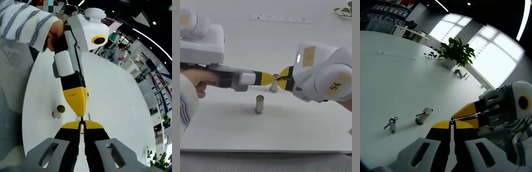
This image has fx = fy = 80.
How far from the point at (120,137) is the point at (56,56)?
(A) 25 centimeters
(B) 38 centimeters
B
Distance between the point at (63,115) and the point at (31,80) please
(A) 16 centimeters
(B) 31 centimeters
A
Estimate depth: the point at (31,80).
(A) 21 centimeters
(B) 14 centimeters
A
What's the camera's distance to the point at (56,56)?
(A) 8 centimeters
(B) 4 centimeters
A
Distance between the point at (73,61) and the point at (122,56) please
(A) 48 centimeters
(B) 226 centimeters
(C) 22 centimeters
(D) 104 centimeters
B
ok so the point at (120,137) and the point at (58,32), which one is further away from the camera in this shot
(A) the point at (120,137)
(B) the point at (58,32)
A
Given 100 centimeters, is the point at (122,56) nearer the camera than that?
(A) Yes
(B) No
B
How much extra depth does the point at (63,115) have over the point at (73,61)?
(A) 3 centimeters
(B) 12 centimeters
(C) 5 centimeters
B
